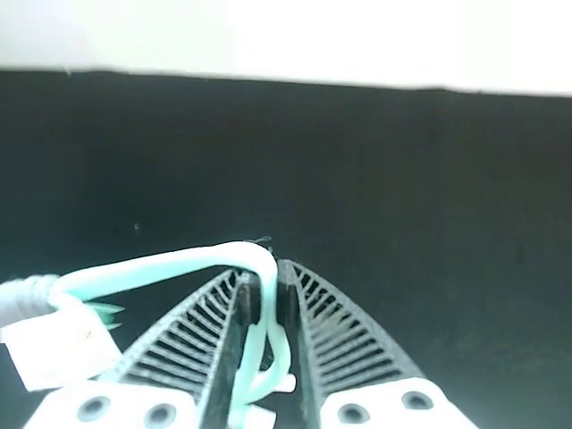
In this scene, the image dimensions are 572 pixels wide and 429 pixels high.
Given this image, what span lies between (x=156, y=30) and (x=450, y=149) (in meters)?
0.374

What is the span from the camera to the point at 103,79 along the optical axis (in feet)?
1.757

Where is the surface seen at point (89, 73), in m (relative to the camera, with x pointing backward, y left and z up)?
(-0.538, 0.275, 0.188)

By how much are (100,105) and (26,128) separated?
0.306ft

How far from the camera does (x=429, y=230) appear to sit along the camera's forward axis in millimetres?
408

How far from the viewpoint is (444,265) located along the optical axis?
390 millimetres

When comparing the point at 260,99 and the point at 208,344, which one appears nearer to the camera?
the point at 208,344

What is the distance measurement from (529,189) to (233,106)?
0.348 m

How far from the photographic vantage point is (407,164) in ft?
1.462

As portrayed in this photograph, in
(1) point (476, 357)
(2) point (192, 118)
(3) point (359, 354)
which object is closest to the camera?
(3) point (359, 354)

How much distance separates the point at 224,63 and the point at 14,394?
41.7 cm

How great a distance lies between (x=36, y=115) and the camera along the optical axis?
511 millimetres

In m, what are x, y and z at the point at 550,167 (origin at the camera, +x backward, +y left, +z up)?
(-0.437, -0.274, 0.051)

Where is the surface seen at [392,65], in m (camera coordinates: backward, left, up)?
(-0.493, -0.118, 0.182)

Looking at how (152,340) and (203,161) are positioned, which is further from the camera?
(203,161)

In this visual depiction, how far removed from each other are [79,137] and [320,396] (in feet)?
1.661

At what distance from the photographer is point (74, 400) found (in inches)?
2.89

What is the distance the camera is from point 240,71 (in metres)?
0.513

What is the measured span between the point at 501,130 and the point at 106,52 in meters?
0.490

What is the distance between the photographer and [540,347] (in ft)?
1.160

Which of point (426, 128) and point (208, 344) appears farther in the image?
point (426, 128)

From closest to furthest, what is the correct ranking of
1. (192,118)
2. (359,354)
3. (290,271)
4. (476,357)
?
(359,354) < (290,271) < (476,357) < (192,118)

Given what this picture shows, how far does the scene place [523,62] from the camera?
486mm
